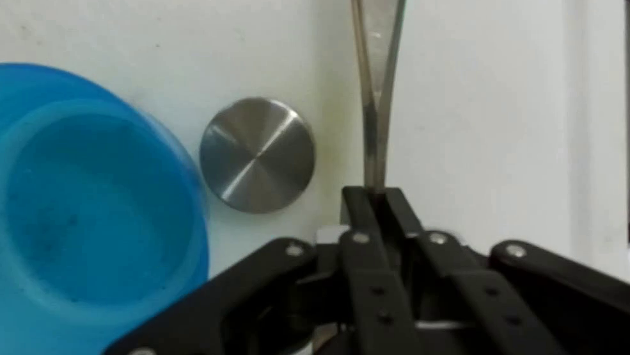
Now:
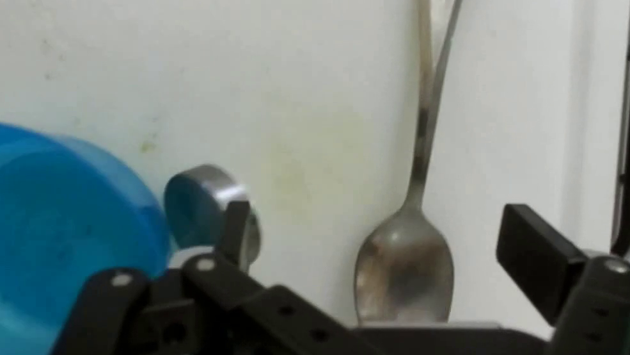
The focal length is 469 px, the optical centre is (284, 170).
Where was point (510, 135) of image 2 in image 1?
[504, 86]
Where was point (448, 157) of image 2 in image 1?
[439, 115]
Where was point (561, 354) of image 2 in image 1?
on the gripper
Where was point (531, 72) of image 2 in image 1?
[522, 15]
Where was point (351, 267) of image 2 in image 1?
hidden
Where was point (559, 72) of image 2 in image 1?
[552, 13]
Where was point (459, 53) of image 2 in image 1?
[441, 2]
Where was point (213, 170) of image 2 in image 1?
moved
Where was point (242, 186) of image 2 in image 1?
hidden
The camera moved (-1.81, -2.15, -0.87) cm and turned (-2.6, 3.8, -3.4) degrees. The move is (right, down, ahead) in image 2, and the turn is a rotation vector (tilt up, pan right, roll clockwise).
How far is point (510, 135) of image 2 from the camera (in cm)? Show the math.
Same point in image 1: (504, 86)
Lens distortion: small
With the camera's turn undone = (504, 86) rotated by (2.6, -3.8, 3.4) degrees = (474, 79)
Disparity in y = 79 - 135 = -56 px
Pixels from centre = 79 - 170 = -91 px
Depth = (focal length * move down - pixels from centre * move ahead) / disparity = (469 * (-2.15) - (-91) * (-0.87)) / (-56) = (-1008.35 - 79.17) / (-56) = -1087.52 / (-56) = 19.4 cm
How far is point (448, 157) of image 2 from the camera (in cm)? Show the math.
Same point in image 1: (439, 115)
Lens distortion: small
With the camera's turn undone = (439, 115) rotated by (2.6, -3.8, 3.4) degrees = (410, 103)
Disparity in y = 103 - 157 = -54 px
Pixels from centre = 103 - 170 = -67 px
Depth = (focal length * move down - pixels from centre * move ahead) / disparity = (469 * (-2.15) - (-67) * (-0.87)) / (-54) = (-1008.35 - 58.29) / (-54) = -1066.64 / (-54) = 19.8 cm
